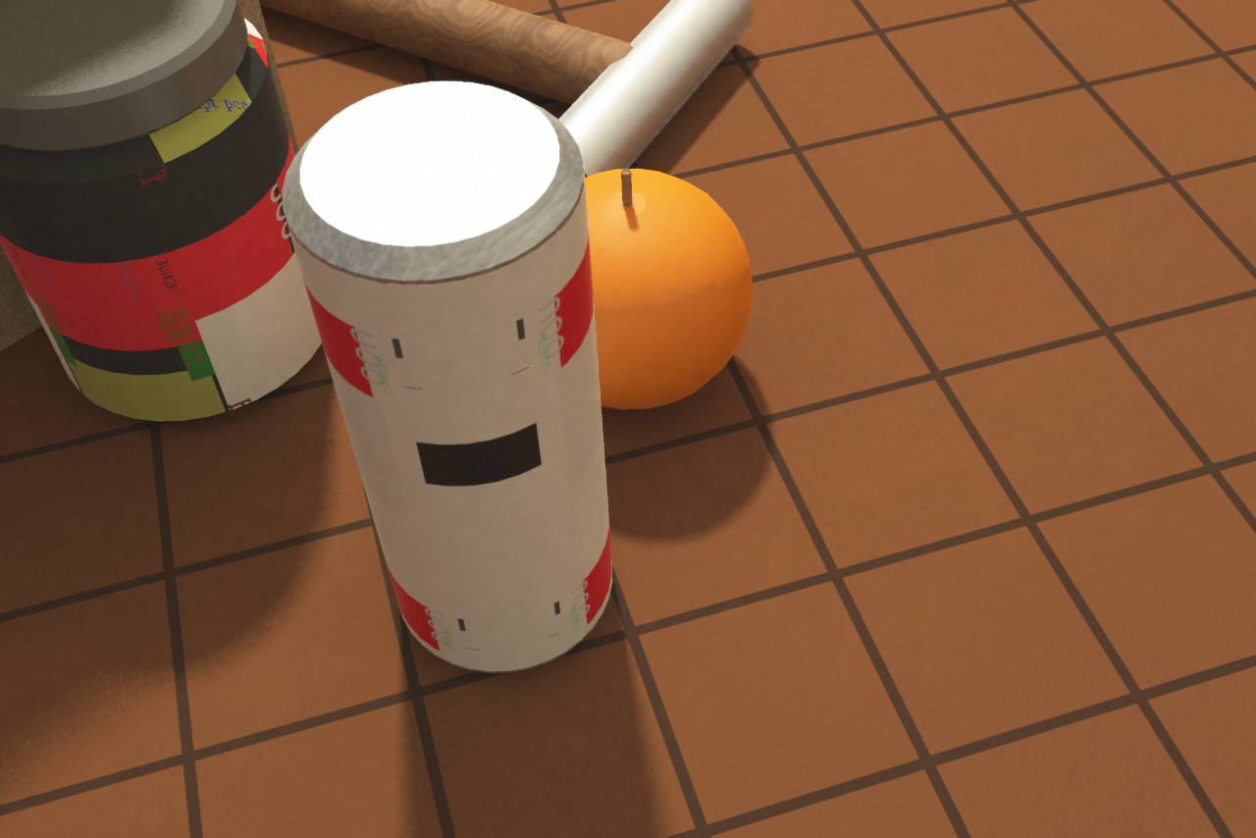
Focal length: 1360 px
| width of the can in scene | 51 millimetres |
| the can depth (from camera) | 236 millimetres |
